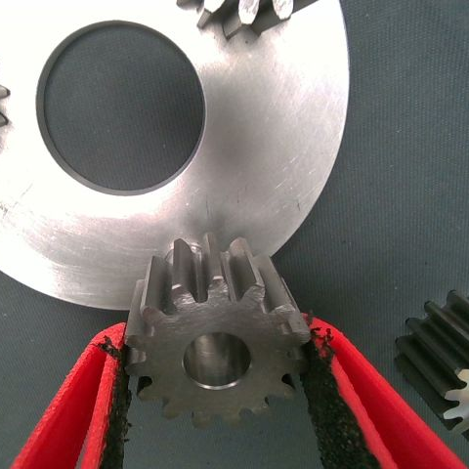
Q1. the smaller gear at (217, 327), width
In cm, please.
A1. 3.9 cm

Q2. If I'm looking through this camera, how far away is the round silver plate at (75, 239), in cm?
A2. 12.7 cm

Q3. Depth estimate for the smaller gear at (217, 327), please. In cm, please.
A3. 7.9 cm

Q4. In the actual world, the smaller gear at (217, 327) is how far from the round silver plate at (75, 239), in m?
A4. 0.067 m

